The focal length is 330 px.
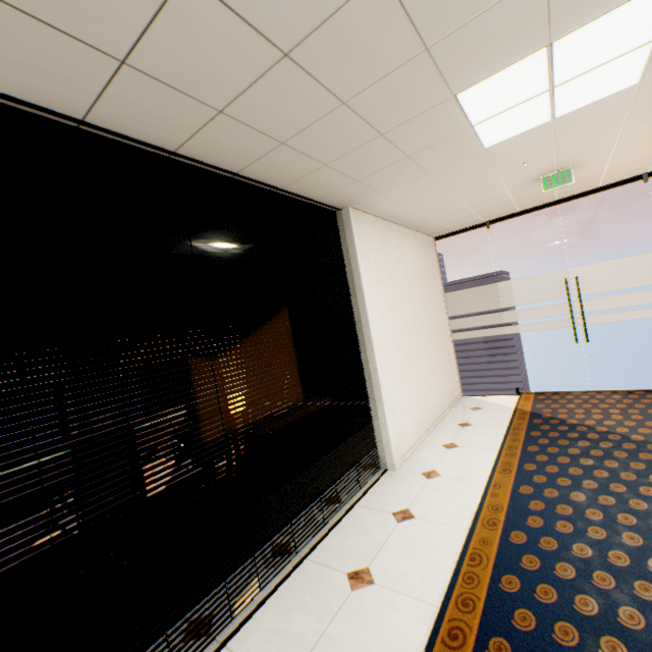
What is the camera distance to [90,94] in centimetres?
154

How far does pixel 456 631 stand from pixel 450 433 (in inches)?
113

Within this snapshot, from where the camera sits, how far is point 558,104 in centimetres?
234

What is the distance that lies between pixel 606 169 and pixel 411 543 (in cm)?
475

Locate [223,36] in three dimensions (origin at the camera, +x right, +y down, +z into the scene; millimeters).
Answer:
(-430, -1216, 1368)

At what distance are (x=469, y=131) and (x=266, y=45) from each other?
68.5 inches

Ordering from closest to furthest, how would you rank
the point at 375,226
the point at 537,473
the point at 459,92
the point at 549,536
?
the point at 459,92 → the point at 549,536 → the point at 537,473 → the point at 375,226

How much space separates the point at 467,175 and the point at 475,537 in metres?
3.28

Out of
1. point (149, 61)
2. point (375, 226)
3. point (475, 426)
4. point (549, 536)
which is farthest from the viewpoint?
point (475, 426)

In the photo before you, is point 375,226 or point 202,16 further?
point 375,226

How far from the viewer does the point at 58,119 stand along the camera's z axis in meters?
1.66

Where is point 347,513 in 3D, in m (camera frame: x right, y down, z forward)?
(0.20, 1.72, 2.99)

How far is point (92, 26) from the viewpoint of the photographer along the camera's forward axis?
1.24m

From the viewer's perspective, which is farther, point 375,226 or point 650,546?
point 375,226

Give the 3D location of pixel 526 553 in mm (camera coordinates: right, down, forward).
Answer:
(1329, 1511, 2164)

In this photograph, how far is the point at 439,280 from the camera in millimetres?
6027

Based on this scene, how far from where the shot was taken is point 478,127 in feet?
8.09

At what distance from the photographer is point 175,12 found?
1.24 meters

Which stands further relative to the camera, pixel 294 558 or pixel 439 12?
pixel 294 558

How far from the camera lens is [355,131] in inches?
87.8

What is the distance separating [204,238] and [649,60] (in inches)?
121

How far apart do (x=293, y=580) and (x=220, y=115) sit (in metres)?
3.04

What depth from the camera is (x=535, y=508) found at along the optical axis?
259cm
